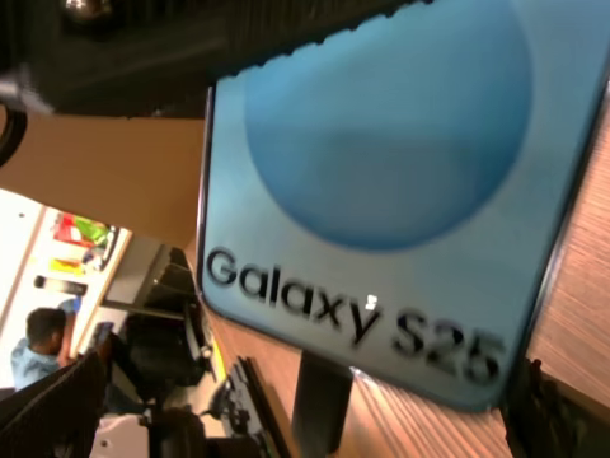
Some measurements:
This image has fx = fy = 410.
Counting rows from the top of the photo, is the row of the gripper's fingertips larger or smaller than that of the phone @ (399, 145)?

Larger.

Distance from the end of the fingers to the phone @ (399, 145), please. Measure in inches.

2.3 inches.

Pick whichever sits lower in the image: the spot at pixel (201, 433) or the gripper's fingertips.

The spot at pixel (201, 433).

